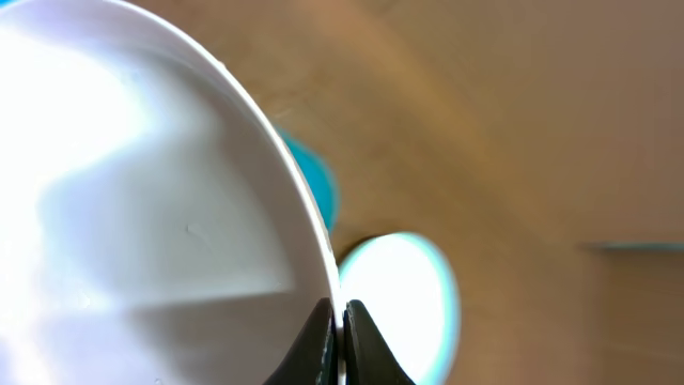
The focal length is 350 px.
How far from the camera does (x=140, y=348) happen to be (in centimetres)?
13.9

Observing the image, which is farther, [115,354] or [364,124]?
[364,124]

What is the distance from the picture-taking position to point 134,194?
0.139m

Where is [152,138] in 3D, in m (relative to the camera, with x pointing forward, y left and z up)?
(0.136, 0.074, 0.021)

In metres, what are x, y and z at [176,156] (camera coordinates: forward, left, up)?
(0.133, 0.062, 0.013)

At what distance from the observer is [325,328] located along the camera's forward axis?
74mm

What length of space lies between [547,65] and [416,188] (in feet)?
0.786

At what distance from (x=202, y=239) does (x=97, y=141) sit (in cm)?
6.3

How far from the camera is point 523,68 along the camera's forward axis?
457 millimetres

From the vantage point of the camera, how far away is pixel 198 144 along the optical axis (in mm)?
131

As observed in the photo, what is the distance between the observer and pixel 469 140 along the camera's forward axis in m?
0.478

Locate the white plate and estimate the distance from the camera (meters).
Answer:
(140,203), 0.138 meters

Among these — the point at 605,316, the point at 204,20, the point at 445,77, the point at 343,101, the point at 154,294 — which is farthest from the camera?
the point at 605,316

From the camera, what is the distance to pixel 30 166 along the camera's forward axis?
0.485 ft

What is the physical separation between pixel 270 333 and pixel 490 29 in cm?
44.7

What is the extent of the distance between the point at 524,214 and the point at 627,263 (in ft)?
1.048

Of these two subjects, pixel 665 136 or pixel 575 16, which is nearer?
pixel 575 16

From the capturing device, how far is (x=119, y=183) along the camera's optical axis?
14.1cm
